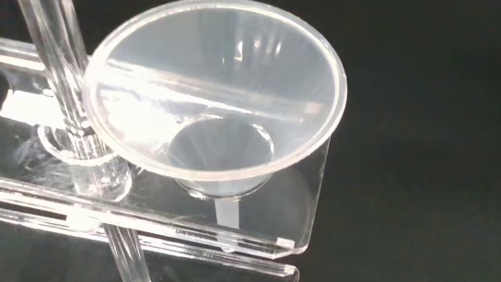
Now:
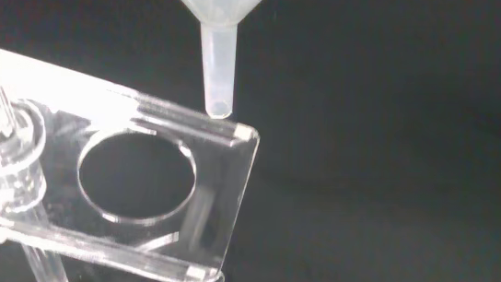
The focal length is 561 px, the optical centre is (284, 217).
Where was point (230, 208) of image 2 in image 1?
[312, 178]
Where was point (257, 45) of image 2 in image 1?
hidden
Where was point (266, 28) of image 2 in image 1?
hidden
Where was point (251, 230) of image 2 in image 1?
[320, 225]
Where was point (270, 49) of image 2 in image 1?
hidden
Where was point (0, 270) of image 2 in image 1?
[85, 278]
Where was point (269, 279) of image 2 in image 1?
[342, 271]
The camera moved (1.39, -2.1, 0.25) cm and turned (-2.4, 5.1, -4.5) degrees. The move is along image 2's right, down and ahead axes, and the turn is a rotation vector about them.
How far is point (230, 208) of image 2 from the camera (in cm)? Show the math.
Match in image 1: (312, 178)
Lens distortion: small
Corrected for the turn = (312, 178) rotated by (2.4, -5.1, 4.5) degrees = (266, 155)
Disparity in y = 155 - 208 = -53 px
Pixels from centre = 155 - 217 = -62 px
Depth = (focal length · move down - pixels from centre · move ahead) / disparity = (561 · (-2.1) - (-62) · 0.25) / (-53) = (-1178.1 - (-15.5)) / (-53) = -1162.6 / (-53) = 21.9 cm
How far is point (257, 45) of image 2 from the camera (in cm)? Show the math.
Match in image 1: hidden, so can't triangulate
Depth by eye ≈ 51.7 cm
